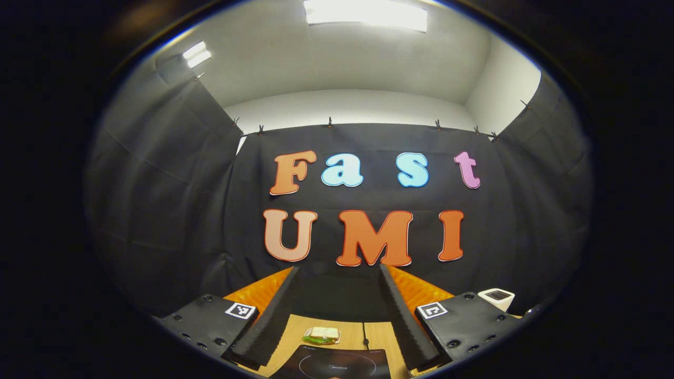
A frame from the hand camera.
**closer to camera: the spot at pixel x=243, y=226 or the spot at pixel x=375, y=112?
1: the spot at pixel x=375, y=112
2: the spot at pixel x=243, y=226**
2: the spot at pixel x=243, y=226

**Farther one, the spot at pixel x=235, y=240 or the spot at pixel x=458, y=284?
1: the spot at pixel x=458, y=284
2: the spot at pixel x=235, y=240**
2: the spot at pixel x=235, y=240

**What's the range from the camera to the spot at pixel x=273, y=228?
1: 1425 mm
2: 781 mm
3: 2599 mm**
2: 781 mm

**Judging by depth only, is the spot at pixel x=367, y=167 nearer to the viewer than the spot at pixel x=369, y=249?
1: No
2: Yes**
1: No

